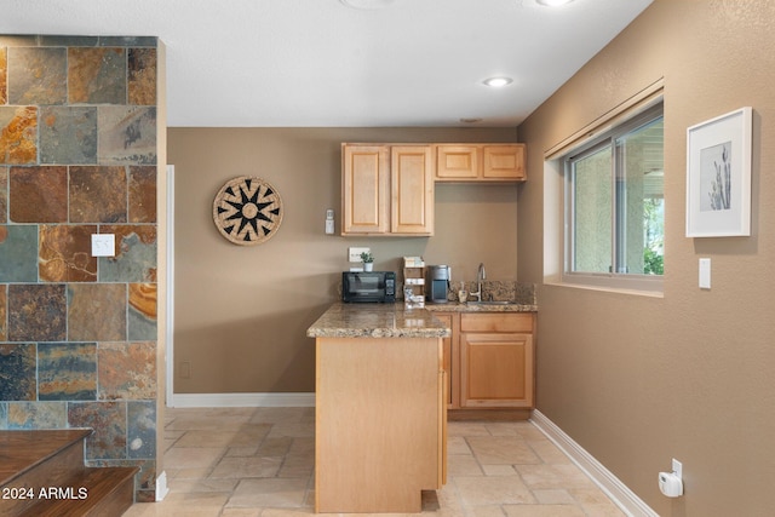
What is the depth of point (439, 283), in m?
4.410
